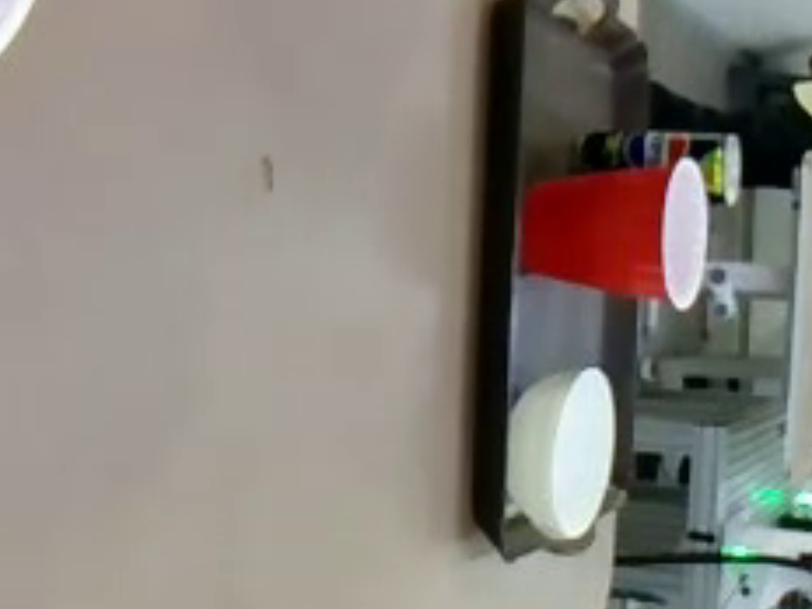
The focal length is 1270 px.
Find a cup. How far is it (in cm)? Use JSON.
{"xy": [624, 236], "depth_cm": 79.6}
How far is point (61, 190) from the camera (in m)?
0.45
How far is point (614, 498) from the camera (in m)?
1.04
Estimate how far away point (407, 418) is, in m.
0.73
